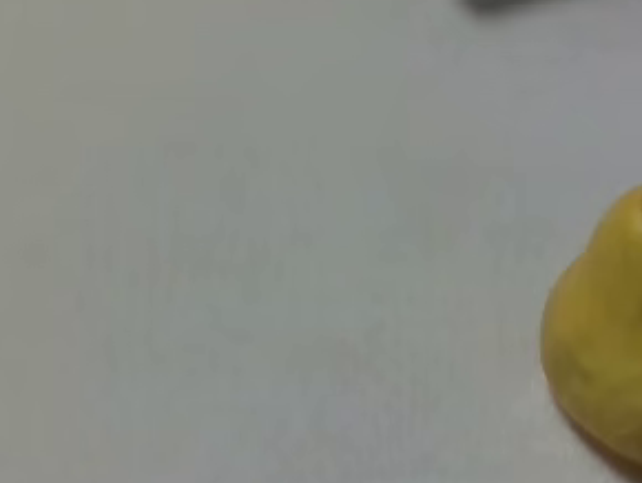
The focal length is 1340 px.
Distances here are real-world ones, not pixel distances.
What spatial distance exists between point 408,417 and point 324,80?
0.139 meters

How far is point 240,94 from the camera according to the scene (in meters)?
0.473

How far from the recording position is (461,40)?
0.487 m

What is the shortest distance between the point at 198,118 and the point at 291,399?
0.387 ft

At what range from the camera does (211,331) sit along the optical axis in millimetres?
415

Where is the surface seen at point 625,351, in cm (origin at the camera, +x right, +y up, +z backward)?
(8.0, -2.9, -35.0)

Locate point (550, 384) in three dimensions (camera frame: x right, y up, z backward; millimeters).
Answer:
(66, -41, -383)

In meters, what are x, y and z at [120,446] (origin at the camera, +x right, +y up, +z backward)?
(-0.058, -0.060, -0.392)

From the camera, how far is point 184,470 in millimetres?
386

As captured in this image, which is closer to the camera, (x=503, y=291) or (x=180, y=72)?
(x=503, y=291)

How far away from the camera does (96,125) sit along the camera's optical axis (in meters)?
0.466

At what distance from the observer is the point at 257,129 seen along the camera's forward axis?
46.4 centimetres

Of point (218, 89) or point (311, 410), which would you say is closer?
point (311, 410)

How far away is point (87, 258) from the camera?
1.421 ft

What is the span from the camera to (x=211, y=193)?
447 millimetres

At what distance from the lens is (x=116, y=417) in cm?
39.8

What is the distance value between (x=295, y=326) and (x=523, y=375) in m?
0.071

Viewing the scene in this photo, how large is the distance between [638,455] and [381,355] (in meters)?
0.084

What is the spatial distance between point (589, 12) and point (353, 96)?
0.096 meters

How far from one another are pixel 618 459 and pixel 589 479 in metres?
0.011
